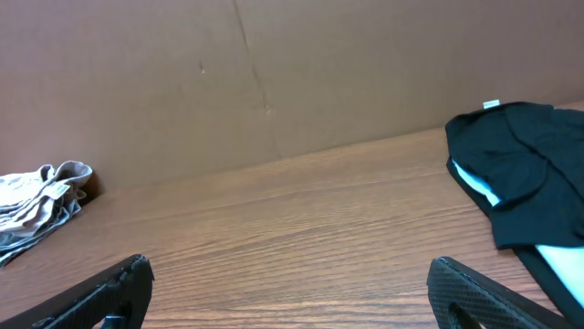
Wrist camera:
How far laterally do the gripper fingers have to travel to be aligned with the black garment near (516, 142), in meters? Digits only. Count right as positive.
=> +0.303
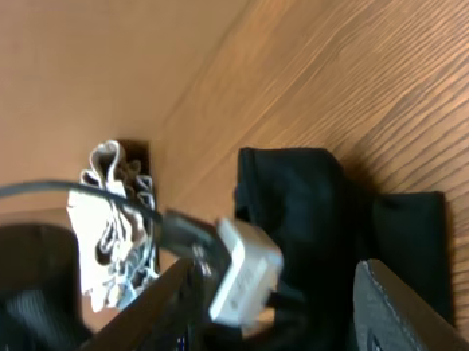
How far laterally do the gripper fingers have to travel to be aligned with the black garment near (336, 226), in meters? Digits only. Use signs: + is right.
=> +0.044
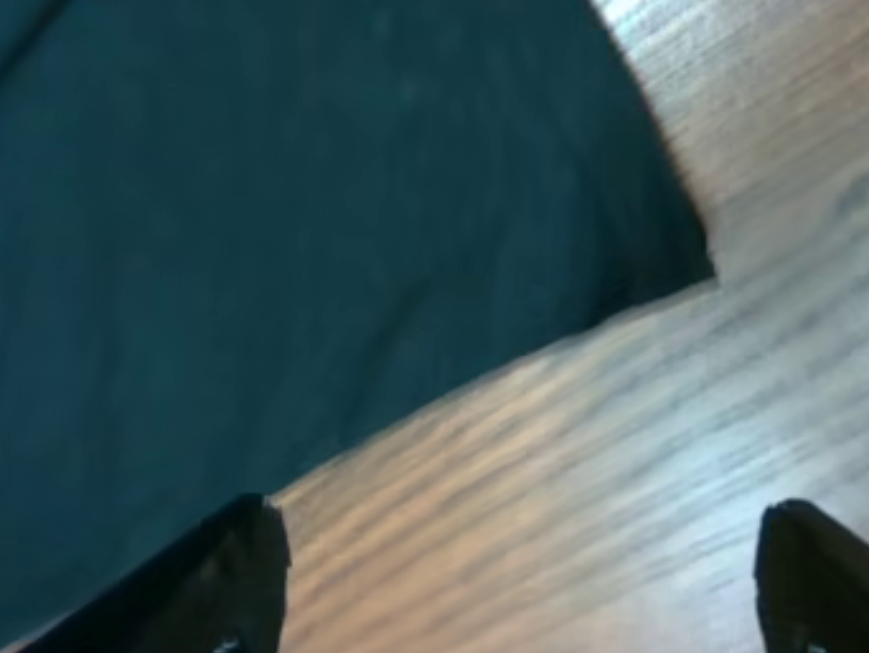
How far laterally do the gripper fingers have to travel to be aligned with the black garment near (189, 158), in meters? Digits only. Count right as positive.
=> -0.087
